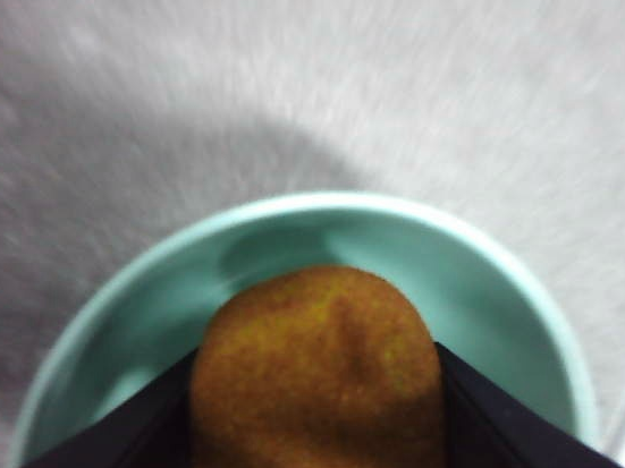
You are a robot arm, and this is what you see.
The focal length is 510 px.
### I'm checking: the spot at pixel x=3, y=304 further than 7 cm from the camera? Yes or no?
Yes.

